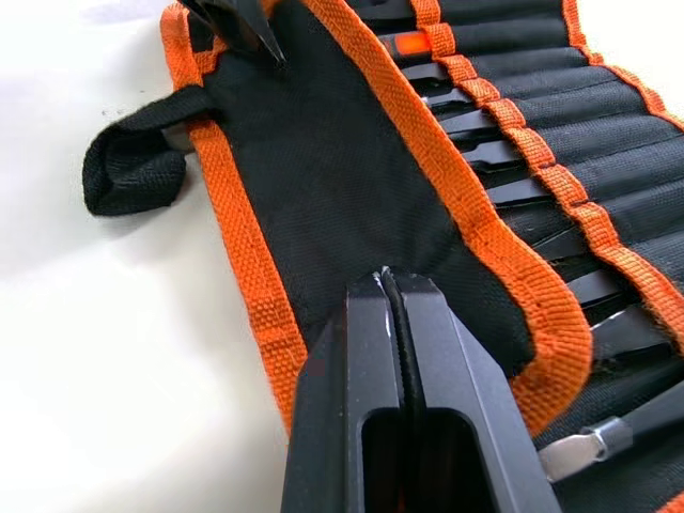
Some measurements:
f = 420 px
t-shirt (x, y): no t-shirt visible
